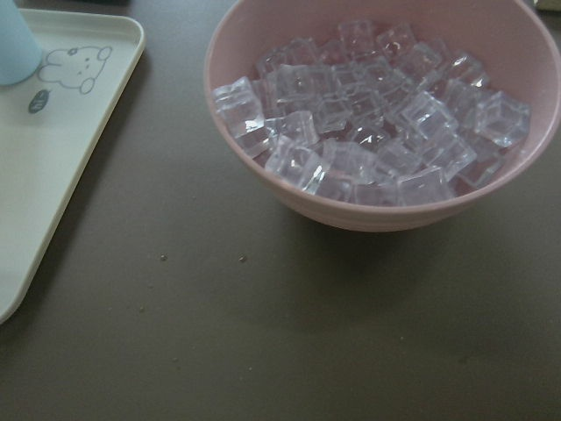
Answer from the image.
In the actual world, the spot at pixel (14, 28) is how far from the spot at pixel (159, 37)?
12 cm
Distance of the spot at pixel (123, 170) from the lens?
32 cm
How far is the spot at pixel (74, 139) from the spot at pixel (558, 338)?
37 cm
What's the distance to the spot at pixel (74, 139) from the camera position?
33 cm
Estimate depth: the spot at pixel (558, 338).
23 cm
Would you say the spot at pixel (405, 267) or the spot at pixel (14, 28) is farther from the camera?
the spot at pixel (14, 28)
